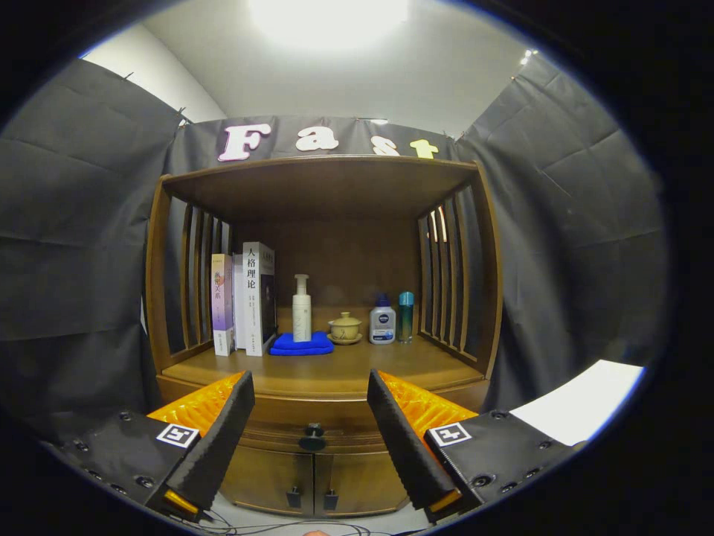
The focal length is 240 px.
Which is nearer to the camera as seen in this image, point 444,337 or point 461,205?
point 461,205

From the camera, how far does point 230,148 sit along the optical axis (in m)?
1.10

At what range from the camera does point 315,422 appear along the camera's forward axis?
273 millimetres

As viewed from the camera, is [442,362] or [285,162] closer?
[285,162]

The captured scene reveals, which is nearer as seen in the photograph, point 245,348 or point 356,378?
point 356,378

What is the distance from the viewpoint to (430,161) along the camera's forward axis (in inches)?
13.62

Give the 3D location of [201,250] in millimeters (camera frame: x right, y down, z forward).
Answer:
(-329, -47, 443)

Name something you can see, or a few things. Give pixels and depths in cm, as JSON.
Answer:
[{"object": "folded blue cloth", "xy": [301, 345], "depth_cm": 47.4}, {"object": "drawer", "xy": [313, 428], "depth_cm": 26.3}, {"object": "countertop", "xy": [354, 368], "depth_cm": 40.2}, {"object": "slim teal bottle", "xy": [404, 316], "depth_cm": 57.8}, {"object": "white pump bottle", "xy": [301, 309], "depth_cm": 53.6}]

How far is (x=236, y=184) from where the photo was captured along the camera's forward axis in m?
0.37

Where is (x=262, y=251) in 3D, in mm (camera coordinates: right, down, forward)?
(-197, -42, 483)

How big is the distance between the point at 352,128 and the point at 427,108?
123.5cm

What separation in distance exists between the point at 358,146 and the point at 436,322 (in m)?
1.29

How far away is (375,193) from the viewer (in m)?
0.48

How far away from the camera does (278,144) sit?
1199 millimetres

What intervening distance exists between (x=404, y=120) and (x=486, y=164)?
1059mm

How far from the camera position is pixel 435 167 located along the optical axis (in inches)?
14.01

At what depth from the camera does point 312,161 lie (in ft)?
1.08

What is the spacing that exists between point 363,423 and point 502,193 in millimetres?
1500
